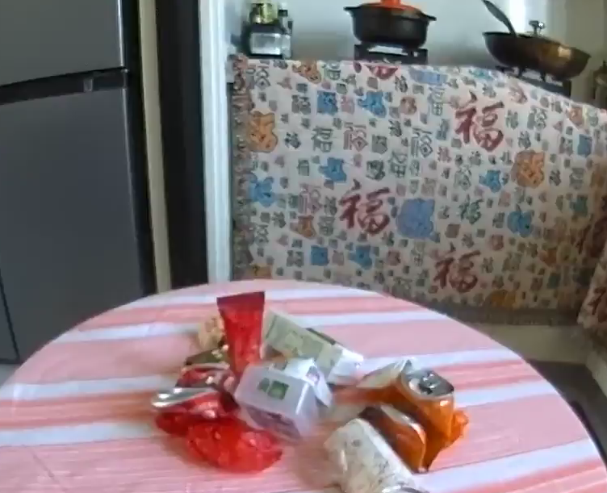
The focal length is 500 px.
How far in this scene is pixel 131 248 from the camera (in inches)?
44.91

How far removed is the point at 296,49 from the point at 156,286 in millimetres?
907

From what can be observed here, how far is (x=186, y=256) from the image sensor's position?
45.14 inches

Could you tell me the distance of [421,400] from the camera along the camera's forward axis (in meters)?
0.418

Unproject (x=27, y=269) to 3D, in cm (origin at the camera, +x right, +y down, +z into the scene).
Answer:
(-70.0, 3.4, 115.6)

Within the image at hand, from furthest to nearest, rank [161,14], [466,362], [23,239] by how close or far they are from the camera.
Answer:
1. [23,239]
2. [161,14]
3. [466,362]

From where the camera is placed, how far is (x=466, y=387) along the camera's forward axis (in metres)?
0.543

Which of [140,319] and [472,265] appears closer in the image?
[140,319]

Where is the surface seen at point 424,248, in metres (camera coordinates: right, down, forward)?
(0.284, -0.004, 1.170)

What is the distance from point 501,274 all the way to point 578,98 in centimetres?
85.9

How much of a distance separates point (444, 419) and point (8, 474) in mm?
396

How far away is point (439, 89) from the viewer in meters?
1.037

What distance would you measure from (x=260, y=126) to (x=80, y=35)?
0.447 m

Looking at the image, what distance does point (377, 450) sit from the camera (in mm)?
385

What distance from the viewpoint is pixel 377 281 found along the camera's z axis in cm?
120.7

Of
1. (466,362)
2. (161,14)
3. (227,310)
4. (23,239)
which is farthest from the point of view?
(23,239)

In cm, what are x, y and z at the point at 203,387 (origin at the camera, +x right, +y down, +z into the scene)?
(-8.6, 12.1, 41.6)

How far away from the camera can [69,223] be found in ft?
3.663

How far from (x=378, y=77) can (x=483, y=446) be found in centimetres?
80.5

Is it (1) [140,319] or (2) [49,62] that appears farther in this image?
(2) [49,62]

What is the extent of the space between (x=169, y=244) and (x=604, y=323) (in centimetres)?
111.3

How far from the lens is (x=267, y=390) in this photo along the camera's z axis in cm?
39.2

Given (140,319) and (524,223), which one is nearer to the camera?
(140,319)
